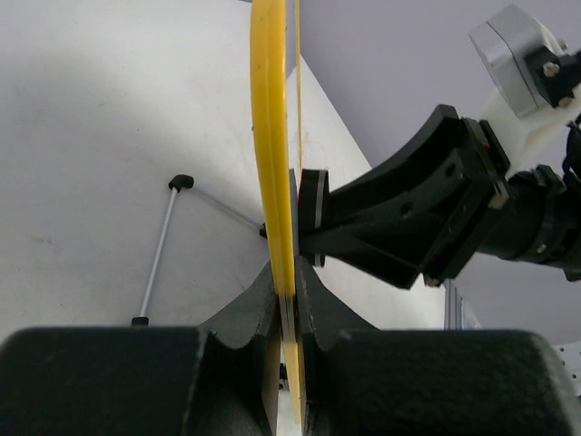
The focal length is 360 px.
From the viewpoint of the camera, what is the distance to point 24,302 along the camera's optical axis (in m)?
0.194

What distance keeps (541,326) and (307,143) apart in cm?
70.6

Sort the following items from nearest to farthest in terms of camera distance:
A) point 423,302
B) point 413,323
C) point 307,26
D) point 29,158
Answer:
point 29,158 < point 413,323 < point 423,302 < point 307,26

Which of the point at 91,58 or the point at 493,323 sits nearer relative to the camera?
the point at 91,58

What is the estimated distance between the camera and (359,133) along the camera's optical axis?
2.560 feet

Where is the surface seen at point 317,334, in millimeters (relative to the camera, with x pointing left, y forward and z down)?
(-5, 72, 22)

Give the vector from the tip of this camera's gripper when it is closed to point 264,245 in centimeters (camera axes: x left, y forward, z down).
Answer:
(2.7, 22.4, 0.6)

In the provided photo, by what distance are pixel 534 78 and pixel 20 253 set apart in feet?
0.913

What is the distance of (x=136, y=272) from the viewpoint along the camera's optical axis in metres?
0.251

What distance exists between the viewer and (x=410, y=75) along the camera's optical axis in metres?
0.697

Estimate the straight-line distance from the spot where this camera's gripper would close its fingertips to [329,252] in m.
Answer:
0.094

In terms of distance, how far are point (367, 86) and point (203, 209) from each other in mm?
543

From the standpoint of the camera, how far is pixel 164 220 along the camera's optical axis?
11.33 inches

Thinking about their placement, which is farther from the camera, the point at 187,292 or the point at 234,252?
the point at 234,252

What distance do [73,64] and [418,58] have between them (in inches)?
23.92

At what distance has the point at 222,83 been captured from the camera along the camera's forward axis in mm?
442

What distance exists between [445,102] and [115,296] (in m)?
0.683

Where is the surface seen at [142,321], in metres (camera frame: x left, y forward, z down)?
(0.100, 0.237, 0.065)

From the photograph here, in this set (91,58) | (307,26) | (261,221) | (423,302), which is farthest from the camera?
(307,26)

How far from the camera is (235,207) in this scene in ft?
1.192

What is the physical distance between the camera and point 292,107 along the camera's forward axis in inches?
22.72

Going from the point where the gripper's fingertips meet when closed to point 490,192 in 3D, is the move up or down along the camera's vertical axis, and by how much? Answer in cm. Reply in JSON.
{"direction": "up", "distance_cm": 3.3}

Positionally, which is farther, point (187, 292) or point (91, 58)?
point (91, 58)

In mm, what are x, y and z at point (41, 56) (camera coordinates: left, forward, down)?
(187, 263, -124)

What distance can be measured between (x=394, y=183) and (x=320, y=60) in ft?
1.960

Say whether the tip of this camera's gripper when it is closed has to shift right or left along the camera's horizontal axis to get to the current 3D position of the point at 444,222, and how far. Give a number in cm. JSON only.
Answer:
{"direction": "right", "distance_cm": 8.5}

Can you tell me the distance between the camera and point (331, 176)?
0.579m
